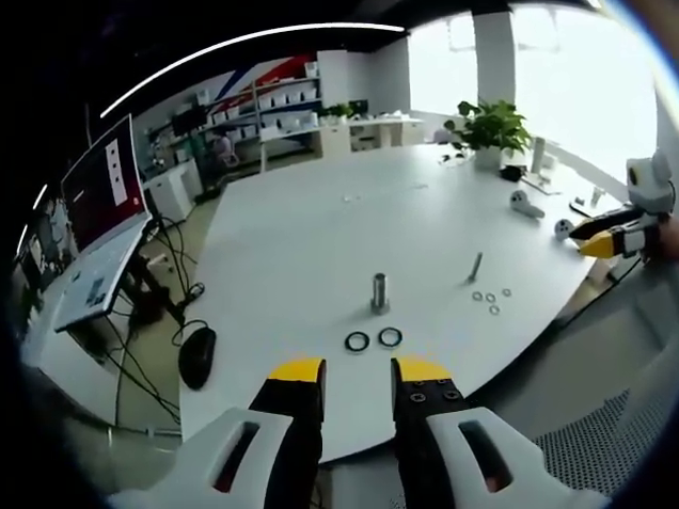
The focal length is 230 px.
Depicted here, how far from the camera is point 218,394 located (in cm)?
24.7

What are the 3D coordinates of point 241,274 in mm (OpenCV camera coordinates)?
(-211, 42, 454)

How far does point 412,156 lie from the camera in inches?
41.43

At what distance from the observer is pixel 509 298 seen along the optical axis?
1.007 ft

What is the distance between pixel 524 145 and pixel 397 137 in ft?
9.306

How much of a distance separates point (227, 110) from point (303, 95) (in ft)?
6.207

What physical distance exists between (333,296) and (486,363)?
0.265 meters

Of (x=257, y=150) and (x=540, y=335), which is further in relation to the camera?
(x=257, y=150)

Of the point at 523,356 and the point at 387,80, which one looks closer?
the point at 523,356

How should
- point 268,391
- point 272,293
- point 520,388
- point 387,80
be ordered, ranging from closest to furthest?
point 268,391, point 520,388, point 272,293, point 387,80

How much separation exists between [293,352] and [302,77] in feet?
20.054

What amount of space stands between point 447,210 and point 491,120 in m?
0.589

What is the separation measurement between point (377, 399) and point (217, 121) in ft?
19.899

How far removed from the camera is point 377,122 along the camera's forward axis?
303.8 cm

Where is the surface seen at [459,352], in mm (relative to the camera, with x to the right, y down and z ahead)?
(163, 135, 258)

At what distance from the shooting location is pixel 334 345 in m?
0.302

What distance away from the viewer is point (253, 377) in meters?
0.271

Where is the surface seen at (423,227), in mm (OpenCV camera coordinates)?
(197, -64, 507)

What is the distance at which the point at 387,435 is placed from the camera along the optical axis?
0.192 m

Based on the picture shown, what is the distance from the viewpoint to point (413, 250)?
0.446m

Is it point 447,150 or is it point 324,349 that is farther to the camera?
point 447,150

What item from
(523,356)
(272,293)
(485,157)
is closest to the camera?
(523,356)

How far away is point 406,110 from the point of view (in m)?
3.833
